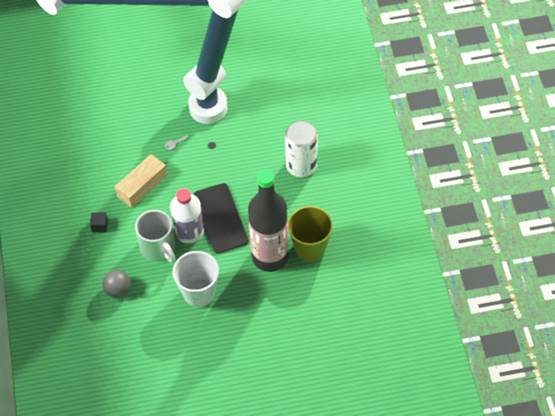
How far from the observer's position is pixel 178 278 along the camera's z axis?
253.2cm

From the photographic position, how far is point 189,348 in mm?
2519

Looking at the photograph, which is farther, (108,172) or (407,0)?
(407,0)

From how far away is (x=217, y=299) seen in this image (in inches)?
101.40

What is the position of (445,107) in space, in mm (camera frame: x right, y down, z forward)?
(482, -290, 3670)

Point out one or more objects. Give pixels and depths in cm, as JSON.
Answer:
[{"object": "cup", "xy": [196, 277], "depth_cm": 259.0}, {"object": "bottle", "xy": [186, 217], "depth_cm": 256.0}]

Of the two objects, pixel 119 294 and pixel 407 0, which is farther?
pixel 407 0

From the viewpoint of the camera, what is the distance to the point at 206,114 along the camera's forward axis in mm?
2775

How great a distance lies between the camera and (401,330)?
2.529 meters

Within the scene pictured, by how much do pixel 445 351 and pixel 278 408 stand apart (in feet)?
1.138

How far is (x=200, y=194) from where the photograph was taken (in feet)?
8.851

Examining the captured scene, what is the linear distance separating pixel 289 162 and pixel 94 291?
48.7 centimetres

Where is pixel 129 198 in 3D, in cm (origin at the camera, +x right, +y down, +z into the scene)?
(-30.8, -1.9, 266.4)

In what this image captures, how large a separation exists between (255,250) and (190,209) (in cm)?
15.5

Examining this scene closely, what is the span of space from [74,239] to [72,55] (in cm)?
49.0

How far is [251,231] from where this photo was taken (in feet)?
8.232

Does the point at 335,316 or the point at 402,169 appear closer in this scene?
the point at 335,316

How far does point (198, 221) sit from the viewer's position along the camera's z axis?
2.594 metres
